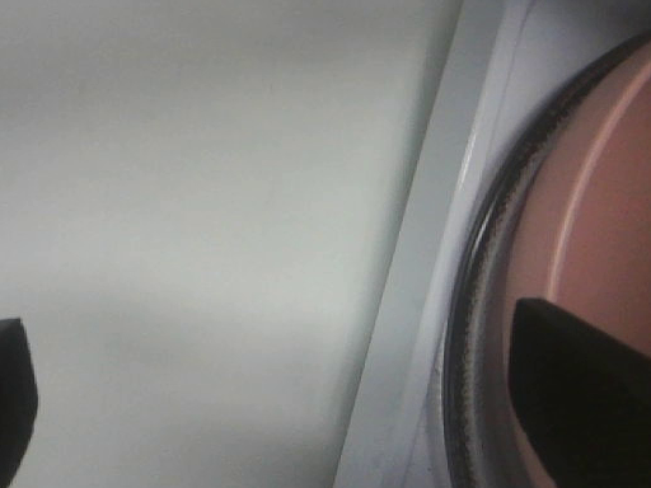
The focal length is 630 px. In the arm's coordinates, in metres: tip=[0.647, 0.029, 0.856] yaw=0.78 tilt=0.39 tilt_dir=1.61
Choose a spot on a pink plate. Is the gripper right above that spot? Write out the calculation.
Pink plate: pixel (617, 237)
Going straight down, the gripper lands at: (171, 248)
Error right in the picture: about 0.142 m
Error up in the picture: about 0.007 m
Picture right, in the arm's axes = (cos(yaw), sin(yaw)) = (cos(0.78), sin(0.78)) = (0.711, 0.703)
Picture up, in the arm's axes = (-sin(yaw), cos(yaw)) = (-0.703, 0.711)
Move = error right * picture right + error up * picture up = 0.142 * (0.711, 0.703) + 0.007 * (-0.703, 0.711) = (0.096, 0.105) m
Target = tip + move = (0.647, 0.029) + (0.096, 0.105) = (0.743, 0.134) m
Length of the move = sqrt(0.096^2 + 0.105^2) = 0.142 m
Lined up (within 0.02 m)? 0.142 >= 0.02, so no
